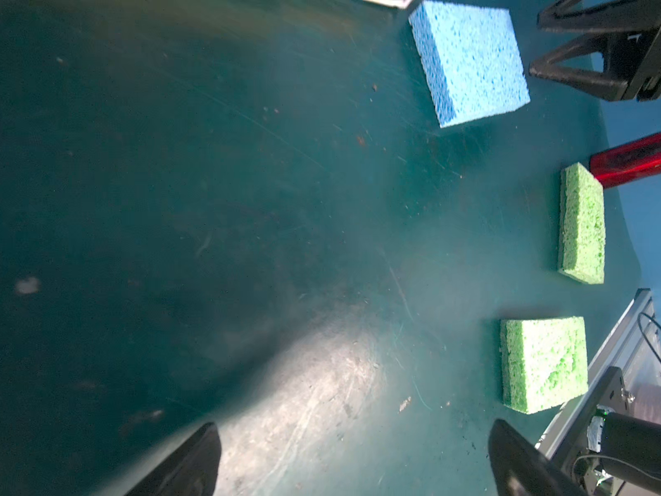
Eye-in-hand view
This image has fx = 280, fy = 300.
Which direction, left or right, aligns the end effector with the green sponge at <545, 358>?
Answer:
Right.
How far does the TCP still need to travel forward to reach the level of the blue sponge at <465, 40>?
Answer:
About 20.8 centimeters.
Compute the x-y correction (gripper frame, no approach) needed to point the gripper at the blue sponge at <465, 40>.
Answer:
Right 9.1 centimeters / up 14.4 centimeters.
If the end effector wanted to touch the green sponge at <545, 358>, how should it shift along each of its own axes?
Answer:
Right 17.1 centimeters / down 8.2 centimeters / forward 12.4 centimeters.
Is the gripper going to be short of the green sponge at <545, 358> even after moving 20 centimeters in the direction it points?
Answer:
No.
